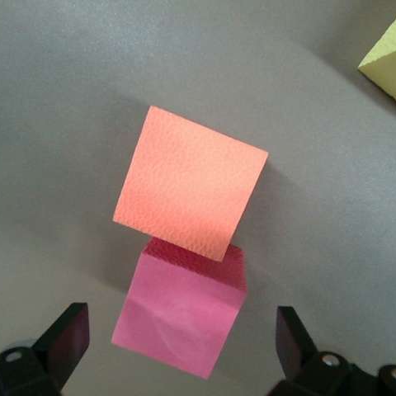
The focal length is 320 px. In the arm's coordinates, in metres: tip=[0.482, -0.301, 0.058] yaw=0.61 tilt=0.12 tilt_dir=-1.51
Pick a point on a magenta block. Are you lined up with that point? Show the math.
Magenta block: pixel (180, 317)
Spot straight below the gripper: (184, 314)
Offset right in the picture ≈ -0.003 m
Offset up in the picture ≈ -0.002 m
Picture right, in the arm's axes = (cos(yaw), sin(yaw)) = (cos(0.61), sin(0.61)) = (0.820, 0.573)
Picture up, in the arm's axes = (-sin(yaw), cos(yaw)) = (-0.573, 0.820)
Move = offset right × picture right + offset up × picture up = -0.003 × (0.820, 0.573) + (-0.002) × (-0.573, 0.820) = (-0.001, -0.003) m
Goal = tip + move = (0.482, -0.301) + (-0.001, -0.003) = (0.481, -0.304) m
Distance to move = √((-0.001)² + (-0.003)²) = 0.003 m
Lined up (within 0.02 m)? 0.003 < 0.02, so yes
